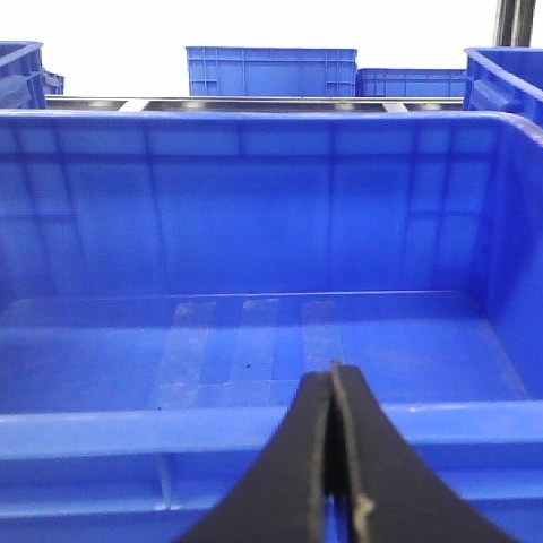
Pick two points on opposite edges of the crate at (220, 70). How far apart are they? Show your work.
Real span ≈ 43.1 cm
Opposite edges: (189, 70), (355, 73)
Span in the image = √((355 - 189)² + (73 - 70)²) = 166 px
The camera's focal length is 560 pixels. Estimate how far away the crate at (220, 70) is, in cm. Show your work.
Distance = focal length × real span / span in the image = 560 × 43.1 / 166 = 145.4 cm
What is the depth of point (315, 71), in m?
1.47
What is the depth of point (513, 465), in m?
0.16
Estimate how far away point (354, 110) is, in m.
1.09
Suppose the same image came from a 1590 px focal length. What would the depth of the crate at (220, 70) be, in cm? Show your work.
Distance = focal length × real span / span in the image = 1590 × 43.1 / 166 = 412.8 cm
